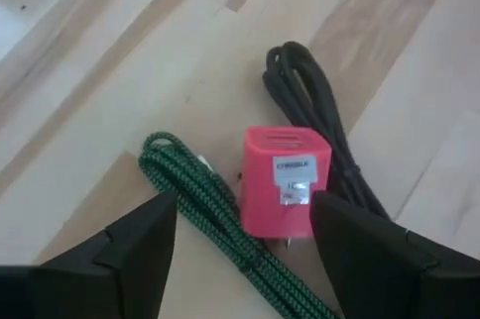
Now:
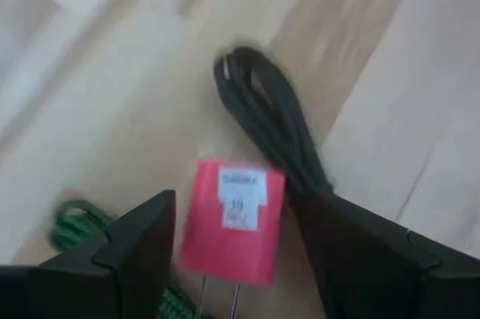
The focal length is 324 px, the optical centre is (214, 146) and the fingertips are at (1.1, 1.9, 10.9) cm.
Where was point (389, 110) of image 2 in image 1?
[408, 108]
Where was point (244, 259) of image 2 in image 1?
[297, 224]
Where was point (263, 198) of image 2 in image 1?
[313, 176]
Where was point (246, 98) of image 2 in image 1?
[293, 88]
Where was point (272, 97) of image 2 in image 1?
[313, 89]
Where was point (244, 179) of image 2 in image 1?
[296, 164]
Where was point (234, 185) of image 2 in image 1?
[288, 170]
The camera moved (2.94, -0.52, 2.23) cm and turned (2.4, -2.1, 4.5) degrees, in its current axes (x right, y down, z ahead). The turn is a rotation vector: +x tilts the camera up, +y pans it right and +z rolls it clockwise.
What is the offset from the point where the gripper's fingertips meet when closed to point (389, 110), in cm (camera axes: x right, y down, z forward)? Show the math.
Match in image 1: (408, 108)
Lens distortion: small
Corrected for the turn = (408, 108) rotated by (-2.4, 2.1, -4.5) degrees = (420, 105)
Parallax in x = 420 - 389 = 31 px
Pixels from centre = 420 - 214 = 206 px
Depth = (focal length * move right - pixels from centre * move ahead) / parallax = (324 * 2.94 - 206 * 2.23) / 31 = (952.56 - 459.38) / 31 = 493.18 / 31 = 15.9 cm
Right of the camera = (x - centre x) * depth / focal length = (389 - 214) * 15.9 / 324 = 8.6 cm
Down from the camera = (y - centre y) * depth / focal length = (110 - 146) * 15.9 / 324 = -1.8 cm
Offset = (right, down, depth) - fingertips = (8.6, -1.8, 15.9) - (1.1, 1.9, 10.9) = (7.5, -3.7, 5.0) cm
Between the fingers? no
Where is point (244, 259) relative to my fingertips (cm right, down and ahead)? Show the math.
Match in image 1: (297, 224)
Lens distortion: small
Corrected for the turn = (297, 224) rotated by (-2.4, 2.1, -4.5) degrees = (317, 232)
Parallax in x = 317 - 244 = 73 px
Pixels from centre = 317 - 214 = 103 px
Depth = (focal length * move right - pixels from centre * move ahead) / parallax = (324 * 2.94 - 103 * 2.23) / 73 = (952.56 - 229.69) / 73 = 722.87 / 73 = 9.9 cm
Right of the camera = (x - centre x) * depth / focal length = (244 - 214) * 9.9 / 324 = 0.9 cm
Down from the camera = (y - centre y) * depth / focal length = (259 - 146) * 9.9 / 324 = 3.5 cm
Offset = (right, down, depth) - fingertips = (0.9, 3.5, 9.9) - (1.1, 1.9, 10.9) = (-0.2, 1.6, -1.0) cm
Between the fingers? maybe
